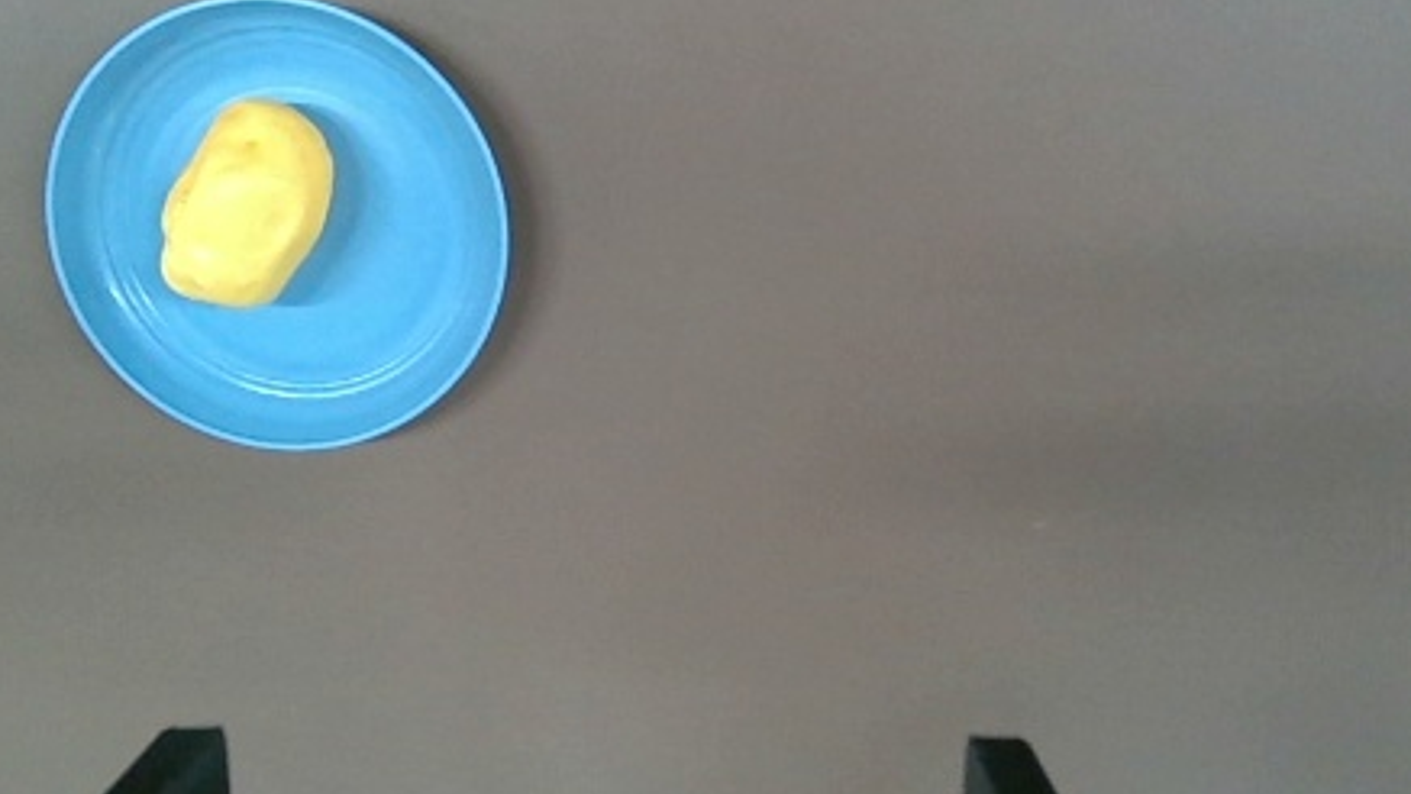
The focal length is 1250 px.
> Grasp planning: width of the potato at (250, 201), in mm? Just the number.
58
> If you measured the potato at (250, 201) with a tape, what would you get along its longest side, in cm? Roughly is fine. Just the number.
9
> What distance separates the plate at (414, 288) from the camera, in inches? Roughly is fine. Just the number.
22
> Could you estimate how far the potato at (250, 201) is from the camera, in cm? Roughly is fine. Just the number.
50
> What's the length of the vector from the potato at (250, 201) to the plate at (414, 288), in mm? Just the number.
83
